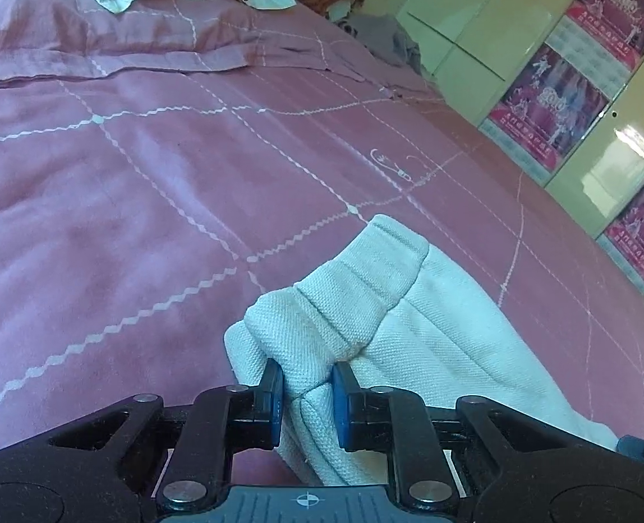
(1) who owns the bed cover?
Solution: can't tell from the photo
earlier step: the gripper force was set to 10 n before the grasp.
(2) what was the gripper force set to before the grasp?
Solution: 10 n
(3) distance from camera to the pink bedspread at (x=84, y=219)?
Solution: 0.178 metres
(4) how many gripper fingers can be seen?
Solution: two fingers
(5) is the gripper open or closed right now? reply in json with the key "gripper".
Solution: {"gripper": "closed"}
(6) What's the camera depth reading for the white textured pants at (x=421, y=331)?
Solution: 0.194 metres
